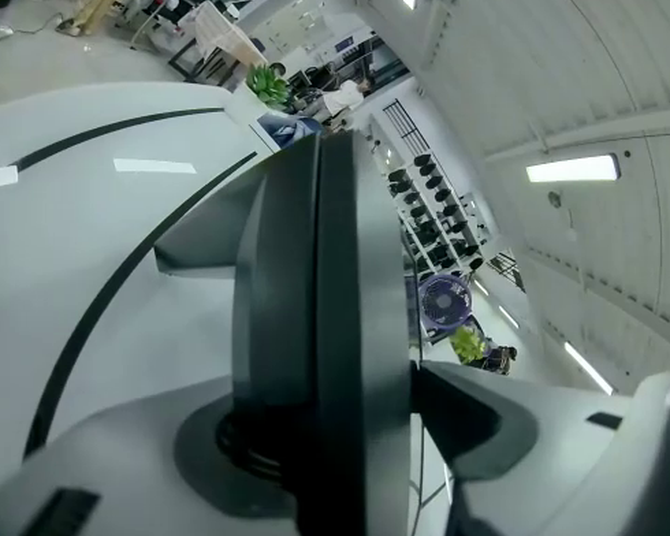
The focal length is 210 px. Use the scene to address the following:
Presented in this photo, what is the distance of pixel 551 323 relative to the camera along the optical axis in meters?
3.108

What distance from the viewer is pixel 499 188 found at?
2949 millimetres

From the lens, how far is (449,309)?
0.514 m

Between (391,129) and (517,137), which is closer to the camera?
(517,137)

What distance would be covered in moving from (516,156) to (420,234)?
1877 millimetres

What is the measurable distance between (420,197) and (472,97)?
1810 mm

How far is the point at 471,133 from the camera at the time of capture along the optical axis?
2.756 metres

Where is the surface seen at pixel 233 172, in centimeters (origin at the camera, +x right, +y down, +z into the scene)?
(-10.6, -9.7, 19.5)

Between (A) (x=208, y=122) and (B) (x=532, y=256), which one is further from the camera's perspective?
(B) (x=532, y=256)

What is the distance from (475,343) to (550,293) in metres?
4.517

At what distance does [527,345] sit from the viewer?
13.542ft

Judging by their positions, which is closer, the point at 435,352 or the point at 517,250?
the point at 435,352

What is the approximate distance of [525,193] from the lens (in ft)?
7.615

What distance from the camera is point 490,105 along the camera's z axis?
6.329 feet

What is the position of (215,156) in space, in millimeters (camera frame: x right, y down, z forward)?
(-120, -109, 180)

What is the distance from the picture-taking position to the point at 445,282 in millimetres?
530

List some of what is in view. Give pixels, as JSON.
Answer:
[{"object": "telephone", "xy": [331, 327]}]

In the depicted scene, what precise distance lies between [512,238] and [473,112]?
7.954 ft
